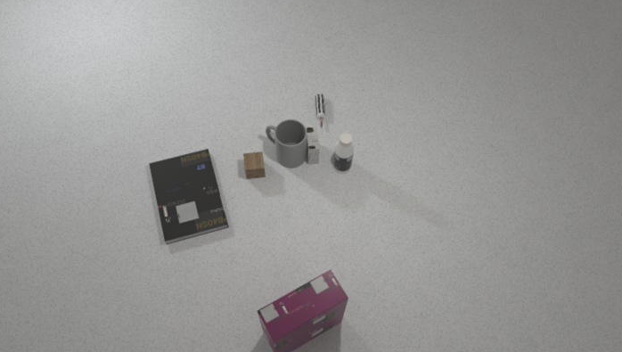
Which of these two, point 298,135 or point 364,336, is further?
point 298,135

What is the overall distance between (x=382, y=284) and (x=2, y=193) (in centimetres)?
99.9

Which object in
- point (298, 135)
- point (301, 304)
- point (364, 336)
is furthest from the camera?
point (298, 135)

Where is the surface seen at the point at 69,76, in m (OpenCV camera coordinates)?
(-0.706, -0.291, 1.568)

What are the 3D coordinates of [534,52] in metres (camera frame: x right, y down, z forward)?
(0.686, -0.380, 1.644)

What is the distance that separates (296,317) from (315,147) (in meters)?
0.488

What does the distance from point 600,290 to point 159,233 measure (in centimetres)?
108.8

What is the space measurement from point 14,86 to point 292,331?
111.4 cm

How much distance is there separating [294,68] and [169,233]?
24.34 inches

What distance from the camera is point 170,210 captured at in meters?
1.344

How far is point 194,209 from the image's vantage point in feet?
4.418

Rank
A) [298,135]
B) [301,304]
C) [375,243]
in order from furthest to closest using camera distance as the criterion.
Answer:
[298,135]
[375,243]
[301,304]

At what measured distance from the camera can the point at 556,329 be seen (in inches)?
48.62

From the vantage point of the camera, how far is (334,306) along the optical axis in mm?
1050

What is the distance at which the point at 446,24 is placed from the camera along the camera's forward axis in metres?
1.692

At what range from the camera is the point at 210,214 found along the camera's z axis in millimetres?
1341

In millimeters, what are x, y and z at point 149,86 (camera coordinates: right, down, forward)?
(-468, -258, 1555)

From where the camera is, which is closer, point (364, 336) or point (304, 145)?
point (364, 336)

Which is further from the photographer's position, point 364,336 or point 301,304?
point 364,336

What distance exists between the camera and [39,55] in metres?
1.603

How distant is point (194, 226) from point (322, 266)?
331 millimetres

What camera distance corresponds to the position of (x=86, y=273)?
1283 mm

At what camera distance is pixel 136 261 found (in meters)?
1.299
